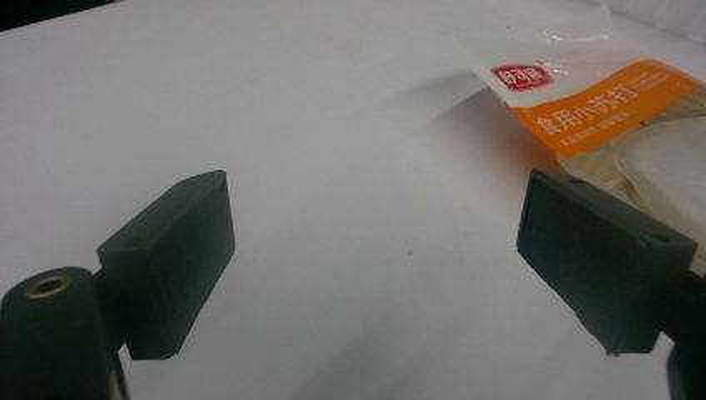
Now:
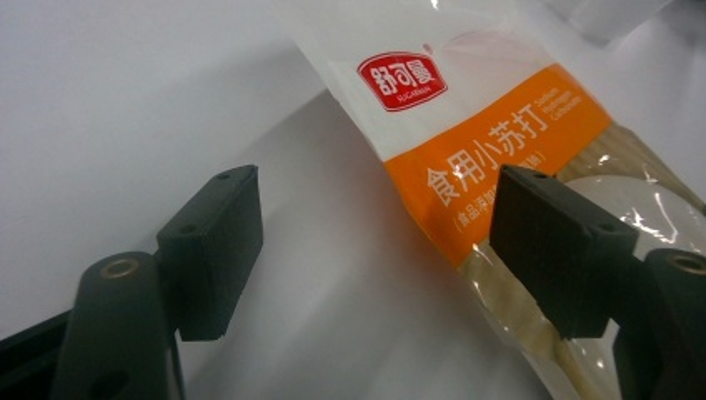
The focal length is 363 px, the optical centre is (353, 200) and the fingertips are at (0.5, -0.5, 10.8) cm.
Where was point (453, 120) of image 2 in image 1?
[558, 96]
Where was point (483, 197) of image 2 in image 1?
[580, 133]
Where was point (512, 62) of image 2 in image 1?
[609, 63]
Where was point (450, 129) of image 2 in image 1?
[555, 100]
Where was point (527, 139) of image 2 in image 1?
[619, 103]
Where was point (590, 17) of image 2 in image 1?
[702, 31]
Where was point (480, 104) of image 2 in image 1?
[579, 87]
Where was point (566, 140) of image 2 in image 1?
[655, 100]
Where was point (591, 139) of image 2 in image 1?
[679, 97]
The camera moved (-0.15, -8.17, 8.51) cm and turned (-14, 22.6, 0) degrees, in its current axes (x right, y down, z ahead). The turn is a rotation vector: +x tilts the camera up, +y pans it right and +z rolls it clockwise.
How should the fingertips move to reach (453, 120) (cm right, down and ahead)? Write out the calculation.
In image 1: (558, 96)
Lens distortion: small
Corrected for the turn = (558, 96) rotated by (14, -22.6, 0) degrees = (407, 12)
Parallax in y = 12 - 120 = -108 px
Pixels from centre = 12 - 200 = -188 px
Depth = (focal length * move down - pixels from centre * move ahead) / parallax = (363 * (-8.17) - (-188) * 8.51) / (-108) = (-2965.71 - (-1599.88)) / (-108) = -1365.83 / (-108) = 12.6 cm
Right of the camera = (x - centre x) * depth / focal length = (453 - 353) * 12.6 / 363 = 3.5 cm
Down from the camera = (y - centre y) * depth / focal length = (120 - 200) * 12.6 / 363 = -2.8 cm
From the fingertips = (right, down, depth) - fingertips = (3.5, -2.8, 12.6) - (0.5, -0.5, 10.8) = (3.0, -2.3, 1.8) cm
Would the fingertips close on that exact spot? no
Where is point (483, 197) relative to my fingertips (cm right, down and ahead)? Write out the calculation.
In image 1: (580, 133)
Lens distortion: small
Corrected for the turn = (580, 133) rotated by (14, -22.6, 0) degrees = (422, 52)
Parallax in y = 52 - 197 = -145 px
Pixels from centre = 52 - 200 = -148 px
Depth = (focal length * move down - pixels from centre * move ahead) / parallax = (363 * (-8.17) - (-148) * 8.51) / (-145) = (-2965.71 - (-1259.48)) / (-145) = -1706.23 / (-145) = 11.8 cm
Right of the camera = (x - centre x) * depth / focal length = (483 - 353) * 11.8 / 363 = 4.2 cm
Down from the camera = (y - centre y) * depth / focal length = (197 - 200) * 11.8 / 363 = -0.1 cm
From the fingertips = (right, down, depth) - fingertips = (4.2, -0.1, 11.8) - (0.5, -0.5, 10.8) = (3.7, 0.4, 1.0) cm
Would the fingertips close on that exact spot? maybe
